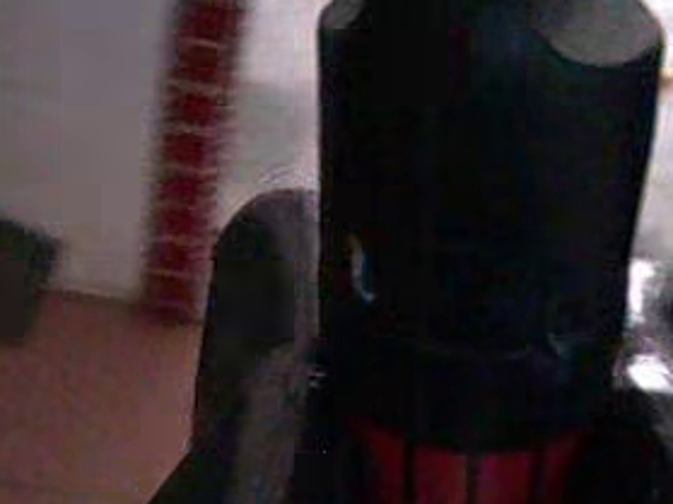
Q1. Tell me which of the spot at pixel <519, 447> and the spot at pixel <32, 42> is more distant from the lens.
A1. the spot at pixel <32, 42>

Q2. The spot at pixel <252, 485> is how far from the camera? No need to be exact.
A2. roughly 6 cm

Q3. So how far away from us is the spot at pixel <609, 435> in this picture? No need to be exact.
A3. roughly 7 cm

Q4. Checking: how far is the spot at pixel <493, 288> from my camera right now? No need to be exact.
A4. roughly 6 cm

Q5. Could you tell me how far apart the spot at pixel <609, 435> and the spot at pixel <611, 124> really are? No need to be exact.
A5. roughly 3 cm

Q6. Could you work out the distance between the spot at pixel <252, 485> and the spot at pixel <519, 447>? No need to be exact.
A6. roughly 2 cm

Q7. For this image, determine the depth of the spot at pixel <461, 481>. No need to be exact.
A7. roughly 7 cm

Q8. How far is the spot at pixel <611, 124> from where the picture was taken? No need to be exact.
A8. roughly 6 cm

